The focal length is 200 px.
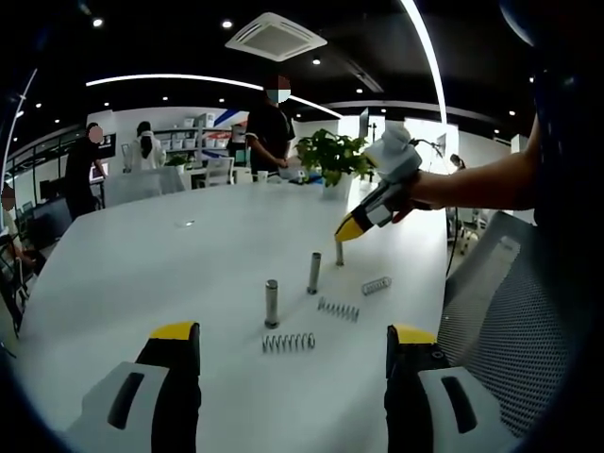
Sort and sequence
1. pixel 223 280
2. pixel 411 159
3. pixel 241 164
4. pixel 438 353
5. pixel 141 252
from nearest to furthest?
pixel 438 353 < pixel 411 159 < pixel 223 280 < pixel 141 252 < pixel 241 164

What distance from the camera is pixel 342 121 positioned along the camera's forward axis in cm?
562.1

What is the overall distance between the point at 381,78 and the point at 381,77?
0.06 meters

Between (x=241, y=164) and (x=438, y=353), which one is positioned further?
(x=241, y=164)

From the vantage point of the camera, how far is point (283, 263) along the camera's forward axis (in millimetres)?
337

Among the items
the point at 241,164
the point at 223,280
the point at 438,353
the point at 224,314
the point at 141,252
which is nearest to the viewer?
the point at 438,353

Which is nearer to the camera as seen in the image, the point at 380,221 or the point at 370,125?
the point at 380,221

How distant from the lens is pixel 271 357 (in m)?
0.17

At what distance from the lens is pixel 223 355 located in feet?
0.52

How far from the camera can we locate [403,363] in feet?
0.21

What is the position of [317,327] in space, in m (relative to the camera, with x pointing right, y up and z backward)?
(0.022, -0.105, -0.206)

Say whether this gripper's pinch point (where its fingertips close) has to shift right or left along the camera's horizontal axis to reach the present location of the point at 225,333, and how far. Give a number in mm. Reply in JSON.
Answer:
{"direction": "left", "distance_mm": 82}

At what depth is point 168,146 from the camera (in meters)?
3.90

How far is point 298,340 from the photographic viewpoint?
0.19 metres

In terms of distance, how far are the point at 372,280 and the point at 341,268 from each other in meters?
0.06

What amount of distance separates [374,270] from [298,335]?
0.639 ft

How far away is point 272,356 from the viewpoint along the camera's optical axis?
16.6 cm

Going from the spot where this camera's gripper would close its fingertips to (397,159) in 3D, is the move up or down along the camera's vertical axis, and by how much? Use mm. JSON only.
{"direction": "up", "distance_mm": 161}

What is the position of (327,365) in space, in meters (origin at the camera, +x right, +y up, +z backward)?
(0.027, -0.124, -0.158)

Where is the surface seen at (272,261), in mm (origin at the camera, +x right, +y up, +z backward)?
(-45, -48, -341)

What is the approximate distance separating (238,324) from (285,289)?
0.09 metres

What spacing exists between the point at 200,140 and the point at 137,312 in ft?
17.62

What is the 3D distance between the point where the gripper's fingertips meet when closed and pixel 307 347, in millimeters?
85

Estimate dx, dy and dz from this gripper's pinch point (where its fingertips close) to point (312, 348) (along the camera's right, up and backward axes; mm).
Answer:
(11, -57, -62)

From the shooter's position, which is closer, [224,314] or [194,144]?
[224,314]

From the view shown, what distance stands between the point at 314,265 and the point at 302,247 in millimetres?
154

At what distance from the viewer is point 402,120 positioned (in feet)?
14.62
